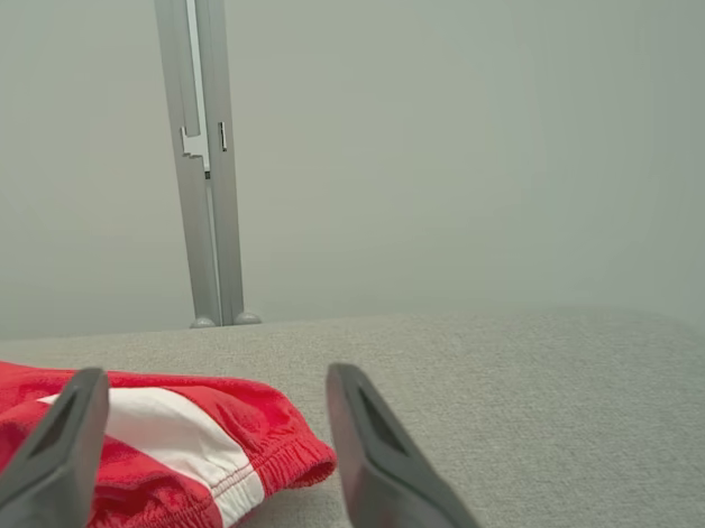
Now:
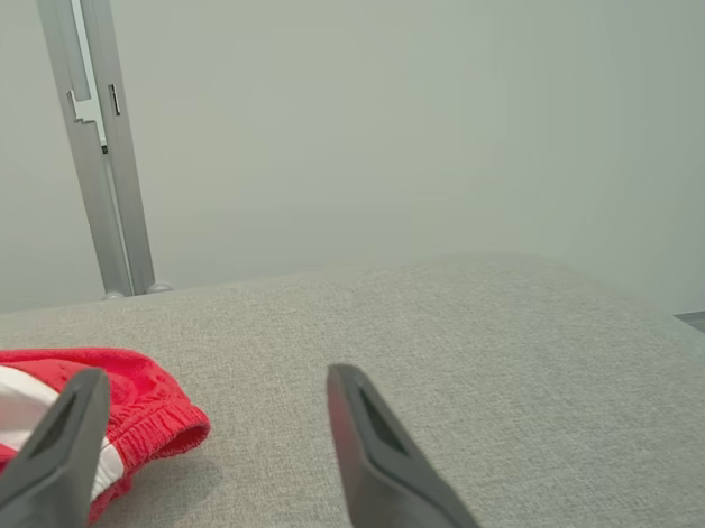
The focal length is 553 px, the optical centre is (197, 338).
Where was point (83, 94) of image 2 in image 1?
[193, 131]
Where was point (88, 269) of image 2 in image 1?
[182, 296]
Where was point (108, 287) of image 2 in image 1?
[198, 313]
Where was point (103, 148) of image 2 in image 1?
[206, 174]
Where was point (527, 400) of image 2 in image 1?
[653, 464]
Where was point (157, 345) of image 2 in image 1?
[267, 377]
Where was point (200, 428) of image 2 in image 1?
[329, 464]
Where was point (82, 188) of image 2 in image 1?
[183, 218]
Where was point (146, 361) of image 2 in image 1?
[278, 395]
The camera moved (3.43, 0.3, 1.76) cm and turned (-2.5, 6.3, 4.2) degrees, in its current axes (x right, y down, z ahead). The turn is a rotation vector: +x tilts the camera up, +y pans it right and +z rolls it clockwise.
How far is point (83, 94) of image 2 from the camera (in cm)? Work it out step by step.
In image 1: (193, 131)
Lens distortion: small
With the camera's turn undone = (193, 131) rotated by (2.5, -6.3, -4.2) degrees = (115, 104)
Parallax in x = 115 - 83 = 32 px
Pixels from centre = 115 - 197 = -82 px
Depth = (focal length × move right - pixels from centre × move ahead) / parallax = (553 × 3.43 - (-82) × 1.76) / 32 = (1896.79 - (-144.32)) / 32 = 2041.11 / 32 = 63.8 cm
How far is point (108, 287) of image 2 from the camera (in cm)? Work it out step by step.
In image 1: (198, 313)
Lens distortion: small
With the camera's turn undone = (198, 313) rotated by (2.5, -6.3, -4.2) degrees = (134, 291)
Parallax in x = 134 - 108 = 26 px
Pixels from centre = 134 - 197 = -63 px
Depth = (focal length × move right - pixels from centre × move ahead) / parallax = (553 × 3.43 - (-63) × 1.76) / 26 = (1896.79 - (-110.88)) / 26 = 2007.67 / 26 = 77.2 cm
